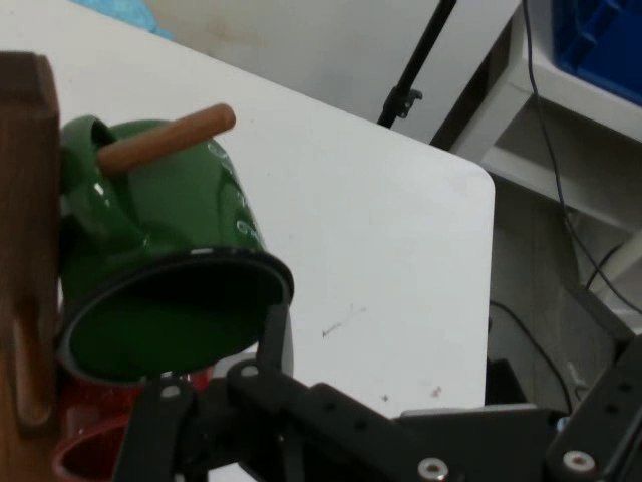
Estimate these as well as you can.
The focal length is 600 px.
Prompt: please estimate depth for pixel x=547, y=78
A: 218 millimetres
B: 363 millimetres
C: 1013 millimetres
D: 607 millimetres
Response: C

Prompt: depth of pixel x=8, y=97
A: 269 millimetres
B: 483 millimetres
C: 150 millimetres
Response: C

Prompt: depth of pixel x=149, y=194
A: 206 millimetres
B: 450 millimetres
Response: A

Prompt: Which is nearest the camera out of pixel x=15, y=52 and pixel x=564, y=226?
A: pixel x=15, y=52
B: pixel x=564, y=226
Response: A

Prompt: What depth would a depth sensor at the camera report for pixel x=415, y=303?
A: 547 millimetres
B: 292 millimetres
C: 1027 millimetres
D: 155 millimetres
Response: A

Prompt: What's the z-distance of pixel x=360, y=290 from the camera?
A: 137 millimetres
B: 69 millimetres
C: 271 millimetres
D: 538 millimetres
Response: D

